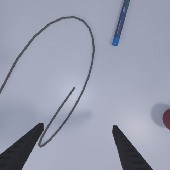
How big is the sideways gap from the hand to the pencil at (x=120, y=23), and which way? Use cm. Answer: right by 7.0
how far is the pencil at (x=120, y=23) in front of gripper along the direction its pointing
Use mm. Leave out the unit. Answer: 98
